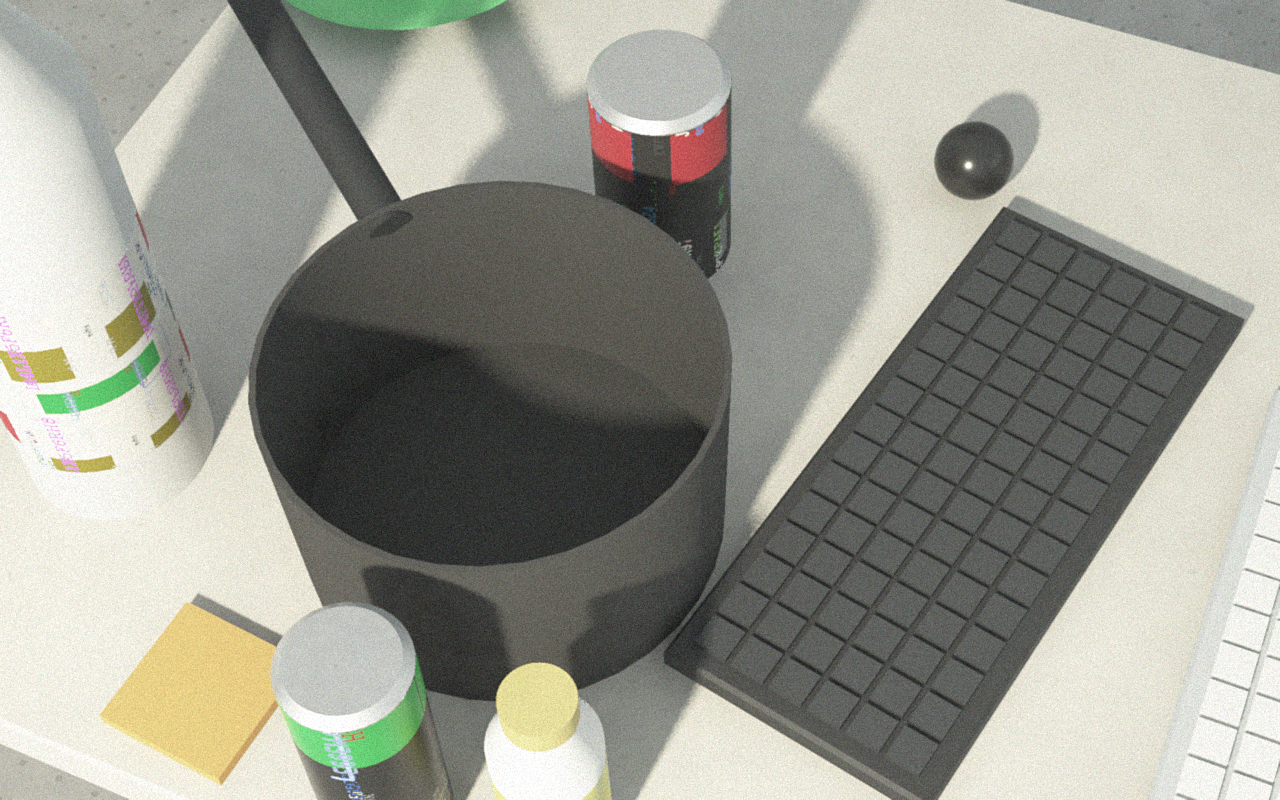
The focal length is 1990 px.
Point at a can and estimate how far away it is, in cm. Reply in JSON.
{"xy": [666, 137], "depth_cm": 89.1}
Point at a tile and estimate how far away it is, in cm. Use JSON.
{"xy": [198, 694], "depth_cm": 86.0}
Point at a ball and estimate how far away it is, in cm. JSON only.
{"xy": [974, 160], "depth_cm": 98.4}
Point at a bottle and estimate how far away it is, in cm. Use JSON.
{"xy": [545, 739], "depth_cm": 72.4}
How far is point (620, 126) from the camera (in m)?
0.892
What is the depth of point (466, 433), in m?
0.938
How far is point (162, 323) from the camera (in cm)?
86.2
